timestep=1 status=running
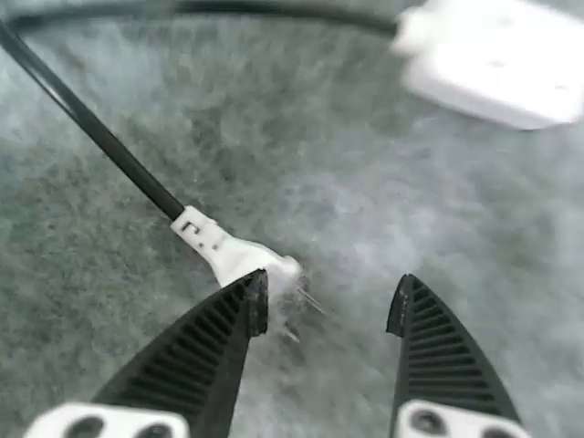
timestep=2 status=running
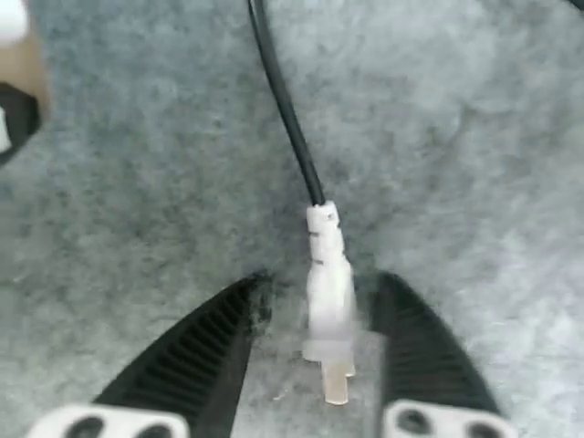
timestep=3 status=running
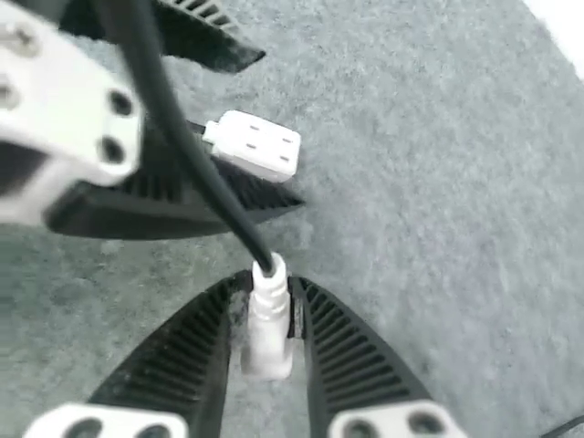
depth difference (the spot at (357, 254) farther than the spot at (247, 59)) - 5.5 inches
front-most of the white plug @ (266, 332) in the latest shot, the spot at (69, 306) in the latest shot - the white plug @ (266, 332) in the latest shot
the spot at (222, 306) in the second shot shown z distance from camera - 4.4 inches
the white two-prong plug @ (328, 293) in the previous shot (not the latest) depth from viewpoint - 4.4 inches
